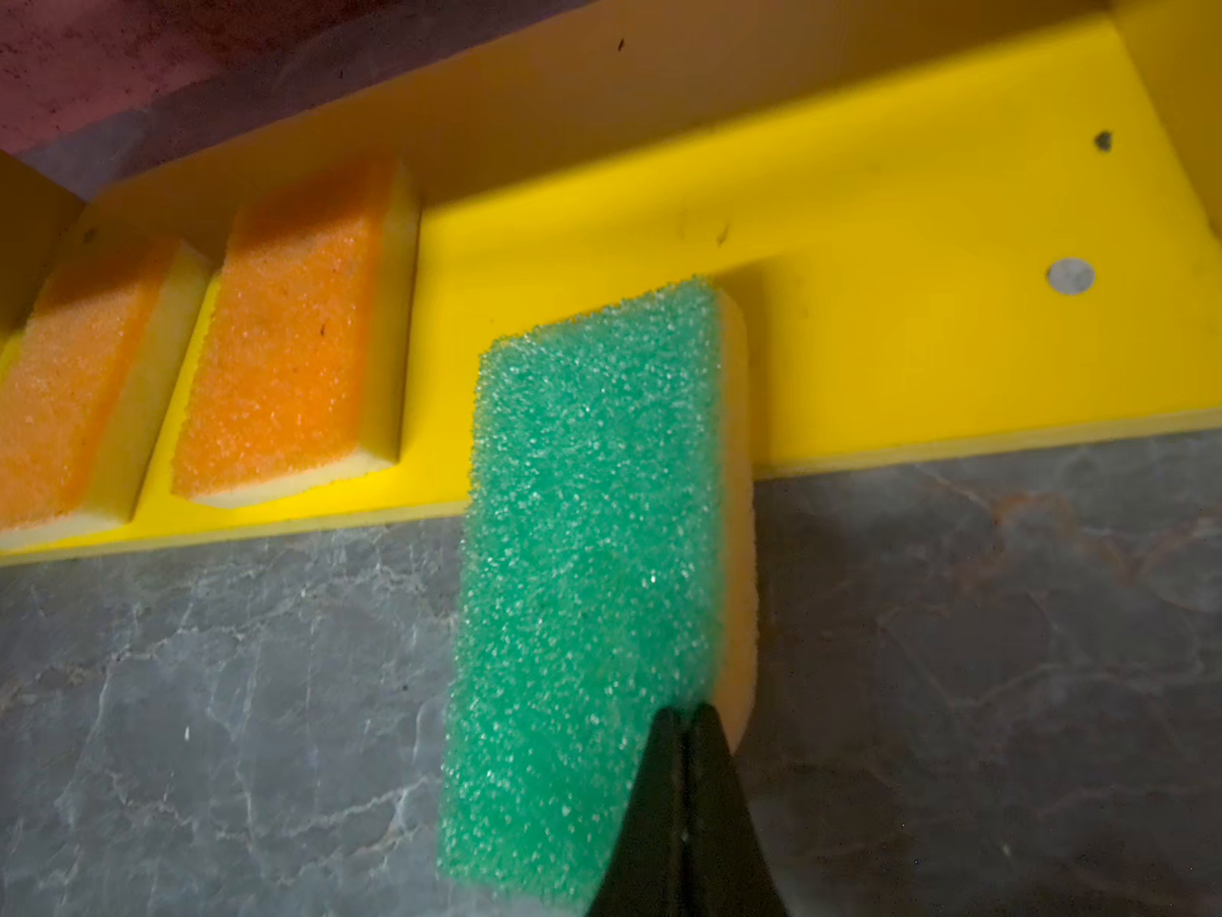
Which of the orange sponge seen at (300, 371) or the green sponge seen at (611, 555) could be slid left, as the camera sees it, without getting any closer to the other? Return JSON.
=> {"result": "the orange sponge"}
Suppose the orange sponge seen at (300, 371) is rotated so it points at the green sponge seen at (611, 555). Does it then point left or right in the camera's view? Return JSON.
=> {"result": "right"}
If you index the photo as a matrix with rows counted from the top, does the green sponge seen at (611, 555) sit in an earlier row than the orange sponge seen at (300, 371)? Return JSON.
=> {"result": "no"}
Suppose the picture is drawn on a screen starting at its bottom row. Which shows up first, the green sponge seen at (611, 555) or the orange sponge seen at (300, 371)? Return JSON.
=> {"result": "the green sponge"}
